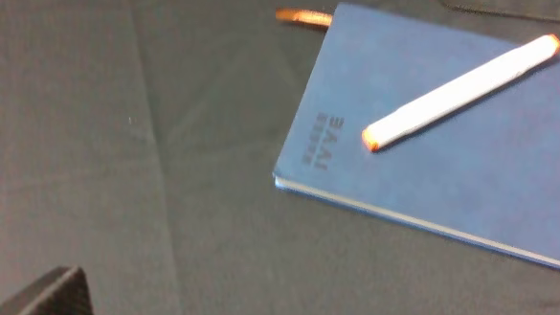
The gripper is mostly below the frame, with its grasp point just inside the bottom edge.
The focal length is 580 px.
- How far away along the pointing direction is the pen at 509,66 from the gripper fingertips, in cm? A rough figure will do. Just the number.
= 28
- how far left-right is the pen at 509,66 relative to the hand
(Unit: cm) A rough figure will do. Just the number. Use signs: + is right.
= +13
